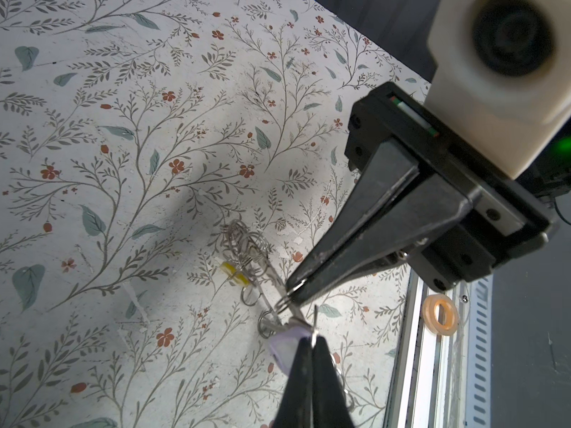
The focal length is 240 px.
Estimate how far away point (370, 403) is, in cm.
25.6
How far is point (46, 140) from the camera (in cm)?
23.5
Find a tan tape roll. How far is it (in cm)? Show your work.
Location: (435, 300)
Edges: (421, 314), (458, 314)
Size in the image = 458 - 421 = 37 px
Physical size ≈ 5.1 cm
Distance from the camera = focal length × physical size / size in the image = 240 × 5.1 / 37 = 33.1 cm
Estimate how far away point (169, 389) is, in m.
0.205
